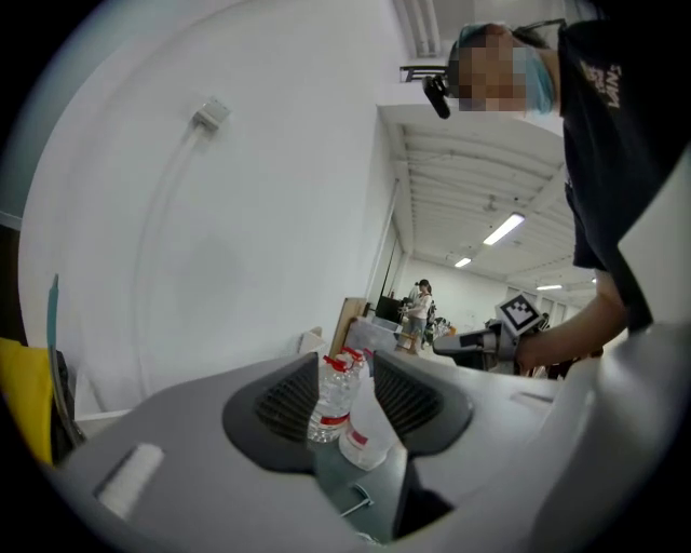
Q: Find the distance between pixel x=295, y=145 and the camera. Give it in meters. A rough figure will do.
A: 0.56 meters.
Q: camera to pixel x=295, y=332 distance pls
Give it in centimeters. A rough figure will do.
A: That's 90 centimeters.
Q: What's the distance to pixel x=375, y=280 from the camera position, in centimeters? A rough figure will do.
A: Maybe 304 centimeters.
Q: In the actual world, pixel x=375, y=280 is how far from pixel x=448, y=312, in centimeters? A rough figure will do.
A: Looks like 385 centimeters.
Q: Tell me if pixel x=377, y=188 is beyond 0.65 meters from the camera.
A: yep
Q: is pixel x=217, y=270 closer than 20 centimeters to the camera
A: nope
